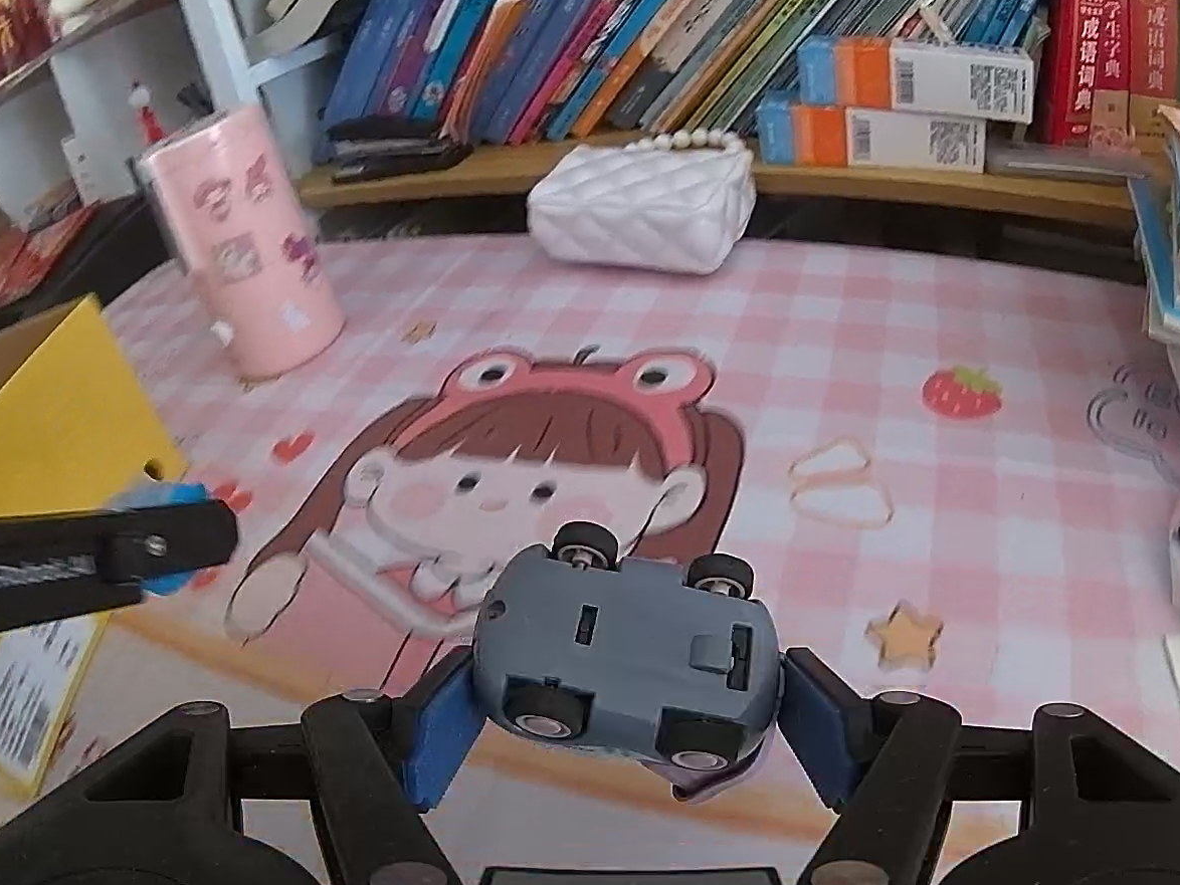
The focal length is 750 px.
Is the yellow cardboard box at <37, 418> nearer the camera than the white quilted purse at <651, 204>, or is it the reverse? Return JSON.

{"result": "yellow cardboard box"}

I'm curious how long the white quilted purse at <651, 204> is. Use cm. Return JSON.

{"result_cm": 13.1}

